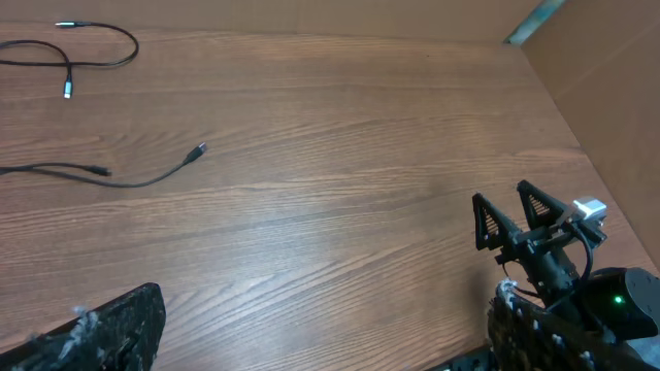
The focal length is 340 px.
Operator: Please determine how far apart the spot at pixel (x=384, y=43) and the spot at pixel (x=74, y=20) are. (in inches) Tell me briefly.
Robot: My estimate is 26.3 inches.
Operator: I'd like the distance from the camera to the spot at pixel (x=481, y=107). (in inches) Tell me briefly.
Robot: The spot at pixel (x=481, y=107) sits about 34.3 inches away.
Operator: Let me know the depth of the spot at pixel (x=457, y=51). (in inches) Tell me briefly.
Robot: Looks like 37.3 inches.
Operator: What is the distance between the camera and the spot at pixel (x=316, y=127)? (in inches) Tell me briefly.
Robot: Approximately 27.2 inches.
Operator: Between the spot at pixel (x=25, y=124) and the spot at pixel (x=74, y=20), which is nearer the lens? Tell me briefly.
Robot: The spot at pixel (x=25, y=124) sits closer.
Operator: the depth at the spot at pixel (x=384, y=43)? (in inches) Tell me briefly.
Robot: Roughly 34.1 inches.
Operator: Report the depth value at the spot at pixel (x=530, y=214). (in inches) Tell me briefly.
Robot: Looks like 20.7 inches.
